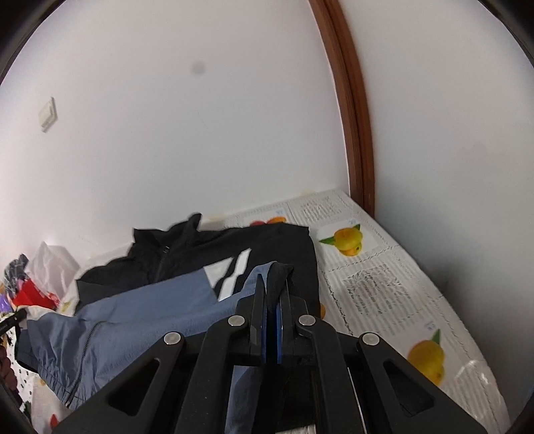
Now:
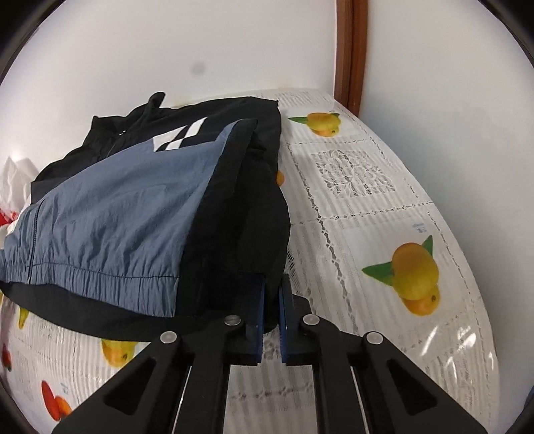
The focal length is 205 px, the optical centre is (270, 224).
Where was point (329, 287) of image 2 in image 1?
hidden
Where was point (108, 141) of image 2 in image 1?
[154, 258]
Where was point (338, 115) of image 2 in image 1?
[359, 227]
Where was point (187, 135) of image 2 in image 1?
[237, 272]
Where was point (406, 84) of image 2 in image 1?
[412, 175]
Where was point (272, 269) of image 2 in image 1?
hidden
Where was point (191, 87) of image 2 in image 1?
[223, 203]
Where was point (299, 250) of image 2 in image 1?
hidden
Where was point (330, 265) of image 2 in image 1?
hidden
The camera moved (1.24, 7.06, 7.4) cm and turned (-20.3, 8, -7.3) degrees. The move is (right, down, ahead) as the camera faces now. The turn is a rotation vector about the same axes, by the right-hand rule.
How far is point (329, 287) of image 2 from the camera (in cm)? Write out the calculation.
Match in image 1: hidden, so can't triangulate
Depth ≈ 13.4 cm
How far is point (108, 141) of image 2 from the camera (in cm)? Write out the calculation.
Match in image 1: (154, 258)
Lens distortion: too large to triangulate
Depth ≈ 32.0 cm
